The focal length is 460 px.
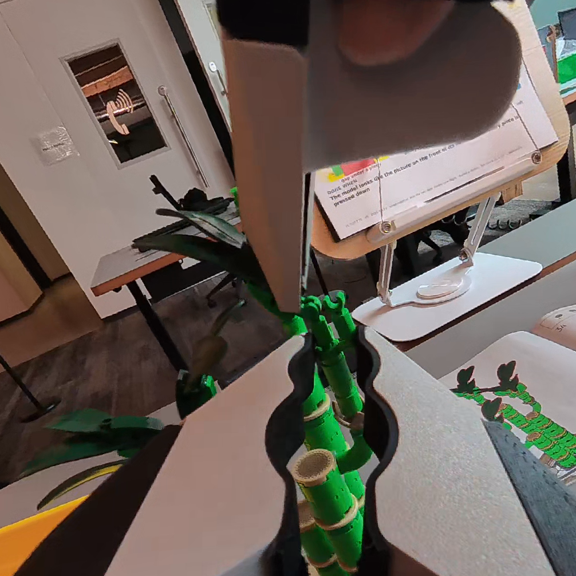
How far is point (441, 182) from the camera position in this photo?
506 mm

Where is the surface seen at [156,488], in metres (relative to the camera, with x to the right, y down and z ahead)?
(-0.023, 0.036, 0.078)

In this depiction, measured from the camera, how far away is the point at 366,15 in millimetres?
94

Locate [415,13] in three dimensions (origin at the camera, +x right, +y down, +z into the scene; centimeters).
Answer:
(2.4, -4.7, 9.1)

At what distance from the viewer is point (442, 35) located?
9.9cm

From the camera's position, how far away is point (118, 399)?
273.3cm

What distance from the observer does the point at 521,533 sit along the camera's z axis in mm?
62

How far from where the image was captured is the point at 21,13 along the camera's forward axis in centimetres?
413.2

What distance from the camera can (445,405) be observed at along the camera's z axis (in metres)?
0.094

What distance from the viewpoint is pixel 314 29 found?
97 millimetres

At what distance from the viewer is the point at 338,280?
320.5 centimetres
